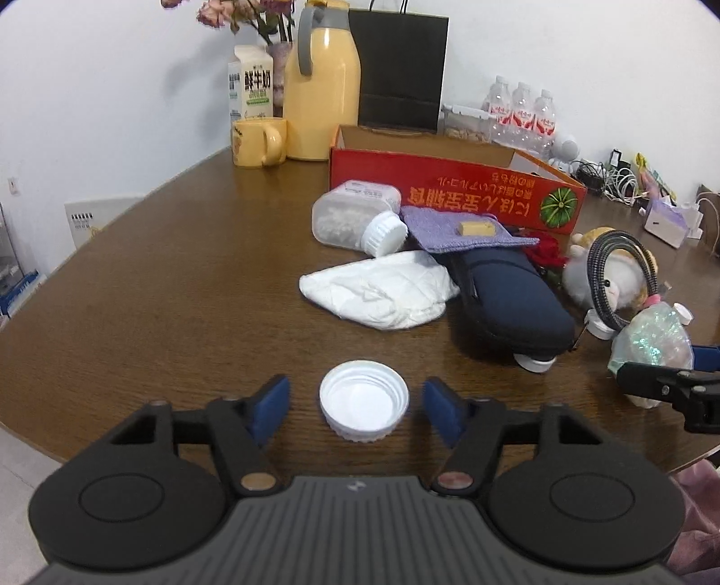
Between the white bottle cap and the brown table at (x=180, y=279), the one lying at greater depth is the brown table.
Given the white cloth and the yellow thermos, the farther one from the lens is the yellow thermos.
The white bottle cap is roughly 4.2 centimetres across.
